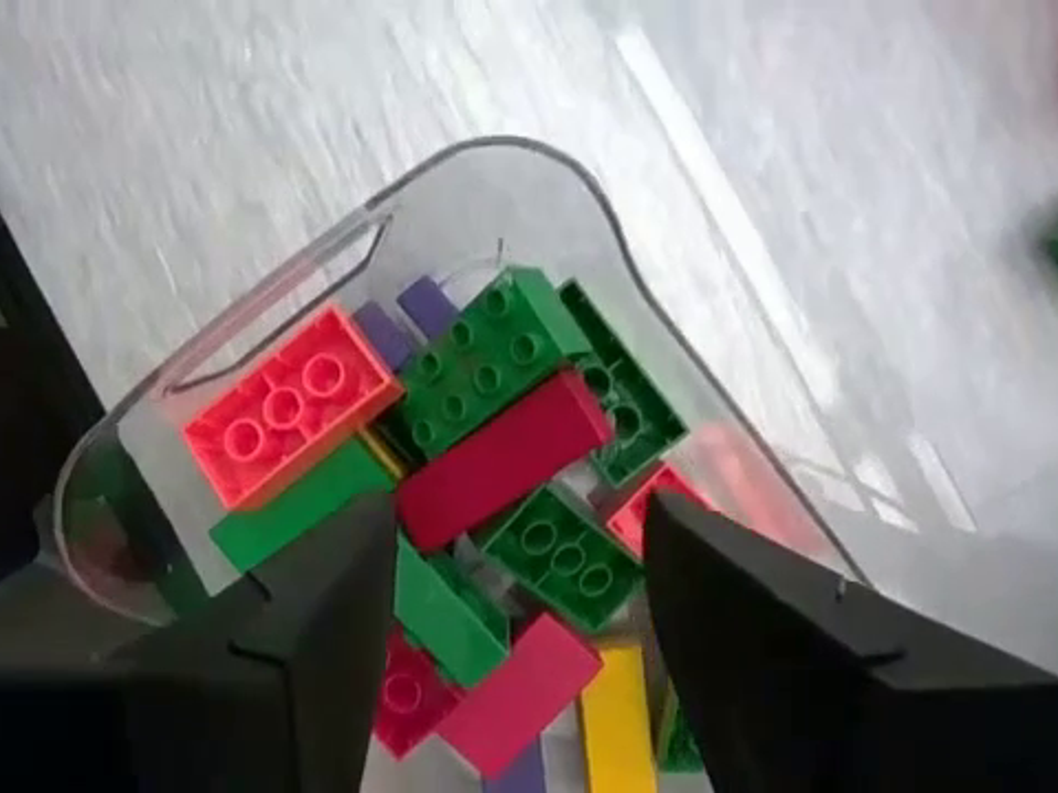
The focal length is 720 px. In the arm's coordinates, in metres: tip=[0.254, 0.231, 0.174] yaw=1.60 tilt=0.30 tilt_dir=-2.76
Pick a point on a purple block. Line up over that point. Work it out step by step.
Purple block: at (391, 340)
Going straight down, the gripper lands at: (531, 432)
Gap right in the picture ≈ -0.047 m
Gap up in the picture ≈ 0.027 m
Picture right, in the arm's axes = (cos(yaw), sin(yaw)) = (cos(1.60), sin(1.60)) = (-0.029, 1.000)
Picture up, in the arm's axes = (-sin(yaw), cos(yaw)) = (-1.000, -0.029)
Move = gap right × picture right + gap up × picture up = -0.047 × (-0.029, 1.000) + 0.027 × (-1.000, -0.029) = (-0.026, -0.048) m
Target = tip + move = (0.254, 0.231) + (-0.026, -0.048) = (0.228, 0.183) m
Length of the move = √((-0.026)² + (-0.048)²) = 0.055 m
Lined up to begin with (within 0.02 m)? 0.055 ≥ 0.02, so no
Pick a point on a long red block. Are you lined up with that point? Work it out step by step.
Long red block: at (508, 708)
Going straight down, the gripper lands at: (531, 432)
Gap right in the picture ≈ -0.008 m
Gap up in the picture ≈ -0.106 m
Picture right, in the arm's axes = (cos(yaw), sin(yaw)) = (cos(1.60), sin(1.60)) = (-0.029, 1.000)
Picture up, in the arm's axes = (-sin(yaw), cos(yaw)) = (-1.000, -0.029)
Move = gap right × picture right + gap up × picture up = -0.008 × (-0.029, 1.000) + (-0.106) × (-1.000, -0.029) = (0.106, -0.005) m
Target = tip + move = (0.254, 0.231) + (0.106, -0.005) = (0.360, 0.226) m
Length of the move = √(0.106² + (-0.005)²) = 0.106 m
Lined up (within 0.02 m)? 0.106 ≥ 0.02, so no
